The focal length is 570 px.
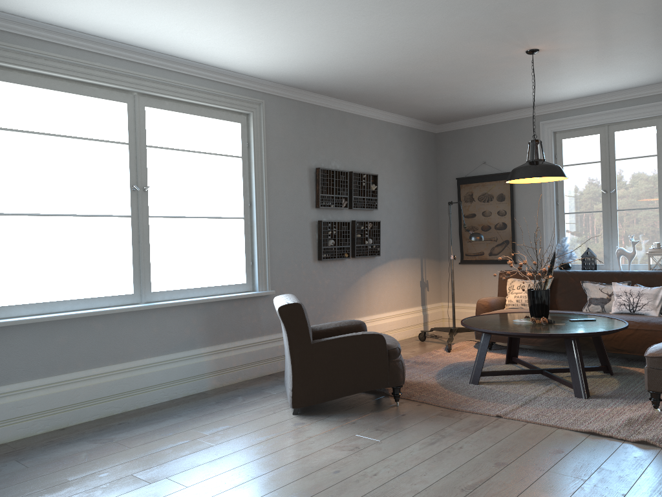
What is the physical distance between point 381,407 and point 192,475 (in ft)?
5.17

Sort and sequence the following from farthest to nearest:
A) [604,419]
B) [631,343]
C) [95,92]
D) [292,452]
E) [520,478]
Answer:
[631,343], [95,92], [604,419], [292,452], [520,478]

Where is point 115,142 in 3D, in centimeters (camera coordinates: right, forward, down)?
(-163, 433, -78)

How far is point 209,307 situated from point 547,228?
13.6 feet

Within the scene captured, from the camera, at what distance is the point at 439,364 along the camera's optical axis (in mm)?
5342

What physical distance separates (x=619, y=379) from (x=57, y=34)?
4.99 metres

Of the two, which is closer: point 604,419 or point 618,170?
point 604,419

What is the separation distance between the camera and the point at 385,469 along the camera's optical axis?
3007 mm

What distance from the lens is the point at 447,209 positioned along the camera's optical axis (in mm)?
7697

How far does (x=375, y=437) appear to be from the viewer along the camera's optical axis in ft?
11.5

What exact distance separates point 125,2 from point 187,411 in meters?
2.82

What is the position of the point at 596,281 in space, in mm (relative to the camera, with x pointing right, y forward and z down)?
(2721, 5878, 373)

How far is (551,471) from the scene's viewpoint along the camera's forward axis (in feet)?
9.55

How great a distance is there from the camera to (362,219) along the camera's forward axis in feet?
21.4

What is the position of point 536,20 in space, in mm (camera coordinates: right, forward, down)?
(1471, 4096, -1601)

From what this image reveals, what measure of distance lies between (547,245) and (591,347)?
6.01 ft

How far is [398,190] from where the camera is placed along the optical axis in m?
7.08

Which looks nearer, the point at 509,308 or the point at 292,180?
the point at 292,180

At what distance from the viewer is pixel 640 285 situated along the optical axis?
18.1ft

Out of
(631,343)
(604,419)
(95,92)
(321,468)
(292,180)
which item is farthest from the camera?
(292,180)

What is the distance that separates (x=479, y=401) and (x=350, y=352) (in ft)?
3.37

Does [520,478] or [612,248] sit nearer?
[520,478]

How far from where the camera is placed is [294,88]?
5.64 m
